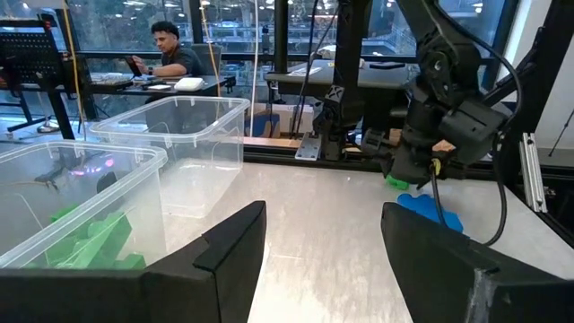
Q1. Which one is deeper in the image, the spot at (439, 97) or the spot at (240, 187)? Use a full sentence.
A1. Comparing the spot at (439, 97) and the spot at (240, 187), the more distant object is the spot at (240, 187).

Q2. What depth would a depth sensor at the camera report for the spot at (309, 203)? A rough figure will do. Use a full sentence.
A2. The spot at (309, 203) sits 0.52 meters from the camera.

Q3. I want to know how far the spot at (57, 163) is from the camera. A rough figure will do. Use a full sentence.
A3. The spot at (57, 163) sits 0.37 meters from the camera.

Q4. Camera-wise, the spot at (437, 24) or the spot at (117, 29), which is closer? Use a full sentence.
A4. From the camera's viewpoint, the closer of the spot at (437, 24) and the spot at (117, 29) is the spot at (437, 24).

